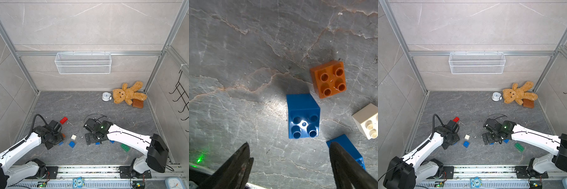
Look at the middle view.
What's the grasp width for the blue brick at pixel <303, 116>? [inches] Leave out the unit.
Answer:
1.2
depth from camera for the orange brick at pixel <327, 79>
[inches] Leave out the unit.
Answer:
4.3
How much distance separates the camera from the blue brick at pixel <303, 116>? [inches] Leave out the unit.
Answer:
4.0
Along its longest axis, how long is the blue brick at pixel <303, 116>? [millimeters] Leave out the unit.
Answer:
47
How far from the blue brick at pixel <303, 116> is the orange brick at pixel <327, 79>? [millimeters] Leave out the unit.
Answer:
43
